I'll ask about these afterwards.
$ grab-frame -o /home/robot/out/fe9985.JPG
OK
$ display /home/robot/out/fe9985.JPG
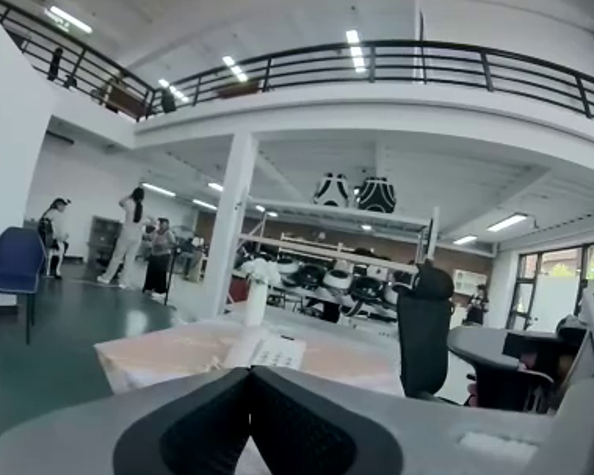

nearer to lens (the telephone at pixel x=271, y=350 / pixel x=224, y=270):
telephone at pixel x=271, y=350
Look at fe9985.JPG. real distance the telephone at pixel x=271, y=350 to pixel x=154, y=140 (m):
4.0
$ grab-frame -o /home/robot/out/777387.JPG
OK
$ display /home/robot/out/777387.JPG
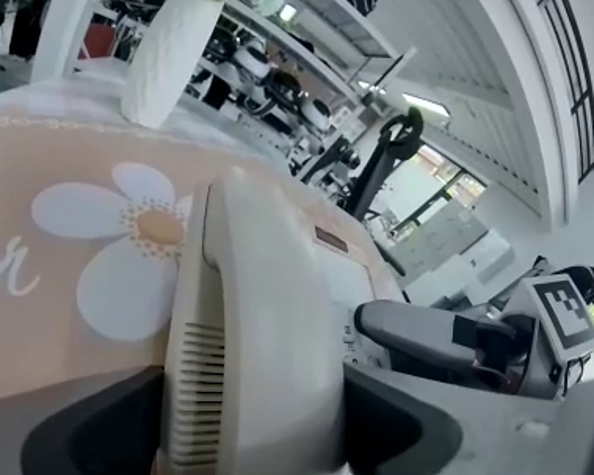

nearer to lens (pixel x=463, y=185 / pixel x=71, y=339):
pixel x=71, y=339
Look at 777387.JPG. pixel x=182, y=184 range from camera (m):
0.2
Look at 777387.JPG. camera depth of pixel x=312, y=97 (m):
1.7
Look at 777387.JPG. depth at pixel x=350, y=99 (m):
1.5
